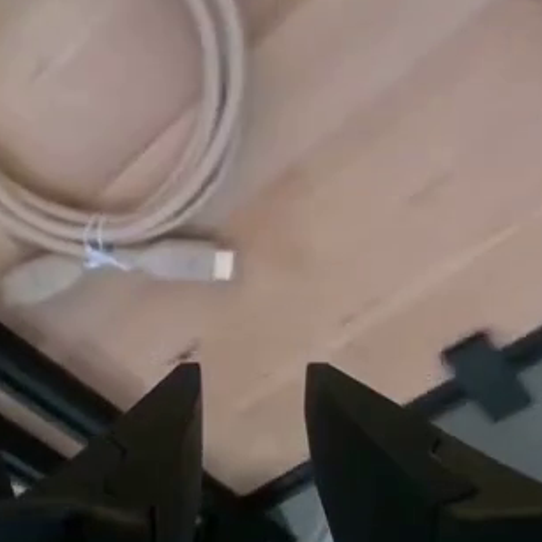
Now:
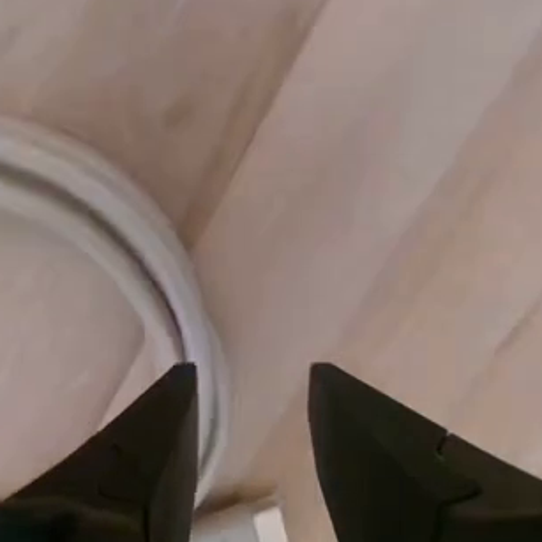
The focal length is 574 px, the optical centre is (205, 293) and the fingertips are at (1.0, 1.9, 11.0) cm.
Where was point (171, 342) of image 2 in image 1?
[215, 115]
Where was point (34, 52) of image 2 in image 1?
out of view
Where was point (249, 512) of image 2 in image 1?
[214, 248]
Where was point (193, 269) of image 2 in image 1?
[248, 63]
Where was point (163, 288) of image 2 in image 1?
[227, 70]
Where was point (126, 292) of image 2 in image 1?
[205, 62]
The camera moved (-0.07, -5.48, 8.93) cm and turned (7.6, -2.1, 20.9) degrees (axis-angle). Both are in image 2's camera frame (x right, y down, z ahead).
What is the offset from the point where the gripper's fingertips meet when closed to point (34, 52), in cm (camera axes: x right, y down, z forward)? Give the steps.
Same point in image 1: out of view, so can't triangulate
Depth by eye ≈ 11.5 cm
Right of the camera = (x - centre x) × depth / focal length = (34 - 205) × 11.5 / 574 = -3.4 cm
Down from the camera = (y - centre y) × depth / focal length = (52 - 293) × 11.5 / 574 = -4.8 cm
From the fingertips = (right, down, depth) - fingertips = (-3.4, -4.8, 11.5) - (1.0, 1.9, 11.0) = (-4.4, -6.7, 0.5) cm
Would closing now pinch that exact spot? no
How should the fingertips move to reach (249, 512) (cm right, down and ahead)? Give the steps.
Same point in image 1: (214, 248)
Lens distortion: small
Without the rotation = (214, 248) rotated by (-7.6, 2.1, -20.9) degrees = (232, 319)
Disparity in y = 319 - 512 = -193 px
Pixels from centre = 319 - 293 = 26 px
Depth = (focal length × move down - pixels from centre × move ahead) / disparity = (574 × (-5.48) - 26 × 8.93) / (-193) = (-3145.52 - 232.18) / (-193) = -3377.7 / (-193) = 17.5 cm
Right of the camera = (x - centre x) × depth / focal length = (249 - 205) × 17.5 / 574 = 1.3 cm
Down from the camera = (y - centre y) × depth / focal length = (512 - 293) × 17.5 / 574 = 6.7 cm
From the fingertips = (right, down, depth) - fingertips = (1.3, 6.7, 17.5) - (1.0, 1.9, 11.0) = (0.3, 4.8, 6.5) cm
Would closing now pinch that exact spot? no
